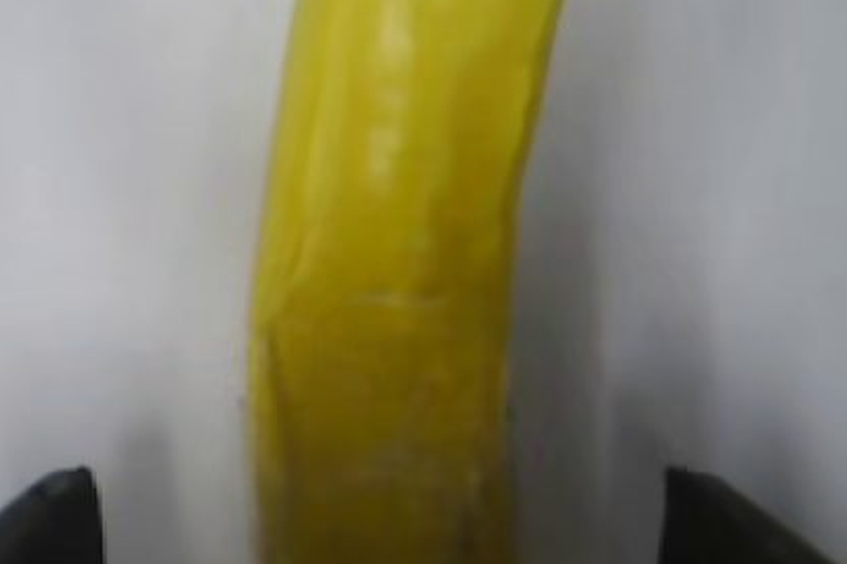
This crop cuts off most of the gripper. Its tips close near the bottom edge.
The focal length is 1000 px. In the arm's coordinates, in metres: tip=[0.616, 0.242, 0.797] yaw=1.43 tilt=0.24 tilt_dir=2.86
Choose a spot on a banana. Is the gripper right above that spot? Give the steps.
Banana: at (400, 331)
Spot straight below the gripper: (382, 546)
Offset right in the image ≈ 0.002 m
Offset up in the image ≈ 0.027 m
Image right, in the arm's axes = (cos(yaw), sin(yaw)) = (cos(1.43), sin(1.43)) = (0.140, 0.990)
Image up, in the arm's axes = (-sin(yaw), cos(yaw)) = (-0.990, 0.140)
Move = offset right · image right + offset up · image up = 0.002 · (0.140, 0.990) + 0.027 · (-0.990, 0.140) = (-0.026, 0.006) m
Goal = tip + move = (0.616, 0.242) + (-0.026, 0.006) = (0.590, 0.248) m
Length of the move = √((-0.026)² + 0.006²) = 0.027 m
Lined up (within 0.02 m)? 0.027 ≥ 0.02, so no
